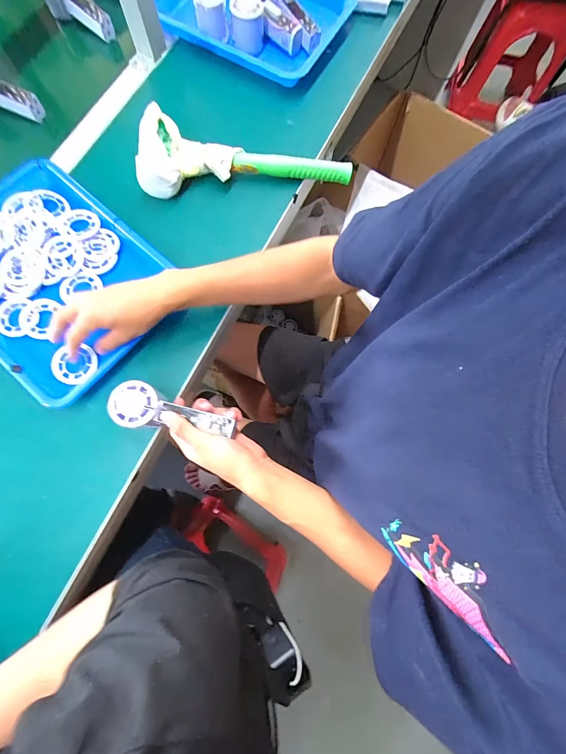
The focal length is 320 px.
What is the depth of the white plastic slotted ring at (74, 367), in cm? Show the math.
Endpoints: (50, 365), (97, 365)
Actual size ≈ 6.5 cm
Apparent size = 97 - 50 = 47 px
Depth = focal length · actual size / apparent size = 320 · 6.5 / 47 = 44.3 cm
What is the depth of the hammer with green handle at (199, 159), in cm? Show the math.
Endpoints: (140, 121), (347, 185)
Actual size ≈ 34.0 cm
Apparent size = √((347 - 140)² + (185 - 121)²) = 217 px
Depth = focal length · actual size / apparent size = 320 · 34.0 / 217 = 50.1 cm
